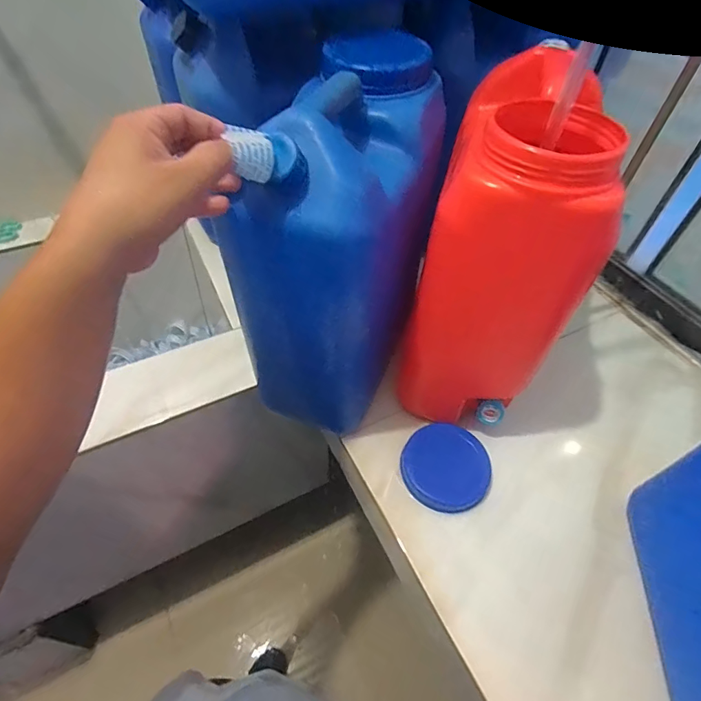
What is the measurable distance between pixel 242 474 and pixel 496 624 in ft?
1.757

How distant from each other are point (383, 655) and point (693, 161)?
1377 mm

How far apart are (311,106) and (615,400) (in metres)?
0.613

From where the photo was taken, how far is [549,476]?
586mm

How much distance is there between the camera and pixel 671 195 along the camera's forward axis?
68.6 centimetres

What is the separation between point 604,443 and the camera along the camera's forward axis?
2.033 feet

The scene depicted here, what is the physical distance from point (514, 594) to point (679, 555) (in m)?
0.180

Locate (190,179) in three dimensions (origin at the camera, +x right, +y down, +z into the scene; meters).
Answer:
(-0.106, -0.114, 0.281)

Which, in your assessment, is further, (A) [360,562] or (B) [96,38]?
(A) [360,562]

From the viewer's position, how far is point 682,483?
0.458 metres

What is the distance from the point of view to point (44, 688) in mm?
1067

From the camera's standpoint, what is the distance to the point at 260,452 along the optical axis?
2.748 feet

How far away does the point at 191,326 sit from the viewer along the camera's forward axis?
1195 millimetres

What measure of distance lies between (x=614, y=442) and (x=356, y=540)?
0.953m

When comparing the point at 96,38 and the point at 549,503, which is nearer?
the point at 549,503

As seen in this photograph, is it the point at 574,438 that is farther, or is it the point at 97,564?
the point at 97,564

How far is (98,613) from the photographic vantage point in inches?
45.20

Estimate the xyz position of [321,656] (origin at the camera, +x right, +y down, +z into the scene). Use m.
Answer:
(-0.086, 0.920, 1.273)

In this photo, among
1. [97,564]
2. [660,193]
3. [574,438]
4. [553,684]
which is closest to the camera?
[553,684]

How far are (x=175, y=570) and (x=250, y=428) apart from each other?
732mm

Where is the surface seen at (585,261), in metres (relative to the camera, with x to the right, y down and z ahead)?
(0.214, -0.081, 0.386)

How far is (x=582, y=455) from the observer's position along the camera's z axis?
23.79 inches

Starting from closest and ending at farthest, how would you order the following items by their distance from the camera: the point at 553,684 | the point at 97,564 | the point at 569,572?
the point at 553,684 < the point at 569,572 < the point at 97,564
